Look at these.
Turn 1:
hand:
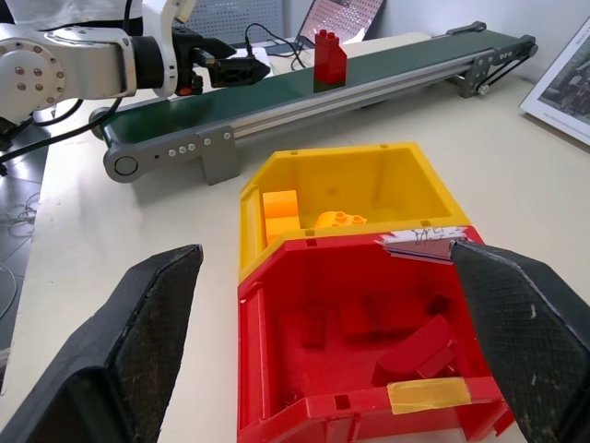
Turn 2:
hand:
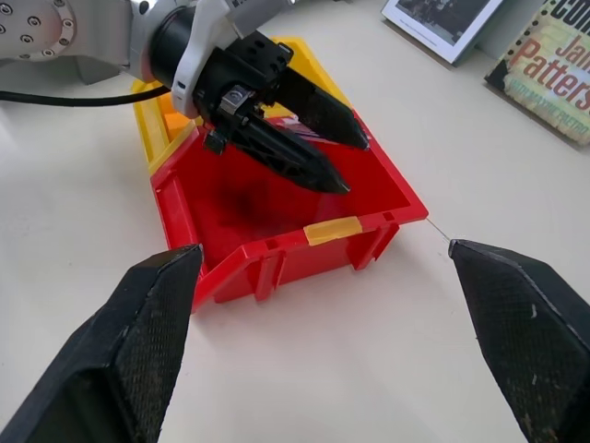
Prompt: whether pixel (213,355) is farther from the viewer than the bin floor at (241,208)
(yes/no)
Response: no

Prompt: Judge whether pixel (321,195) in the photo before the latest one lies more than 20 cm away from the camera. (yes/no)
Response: yes

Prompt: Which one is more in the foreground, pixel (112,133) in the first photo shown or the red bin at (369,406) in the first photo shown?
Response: the red bin at (369,406) in the first photo shown

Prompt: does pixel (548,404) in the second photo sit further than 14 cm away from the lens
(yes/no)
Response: no

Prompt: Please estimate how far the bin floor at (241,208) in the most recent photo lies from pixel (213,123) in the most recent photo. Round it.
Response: ~12 cm

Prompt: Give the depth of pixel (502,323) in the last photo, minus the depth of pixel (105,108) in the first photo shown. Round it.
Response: -34 cm

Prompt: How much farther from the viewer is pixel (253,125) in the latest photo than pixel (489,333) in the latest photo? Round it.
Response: ~12 cm

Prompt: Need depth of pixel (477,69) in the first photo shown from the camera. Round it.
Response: ~59 cm

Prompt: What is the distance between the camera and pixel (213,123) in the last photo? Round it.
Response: ~21 cm

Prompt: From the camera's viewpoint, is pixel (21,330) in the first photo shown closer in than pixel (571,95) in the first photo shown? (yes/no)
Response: yes

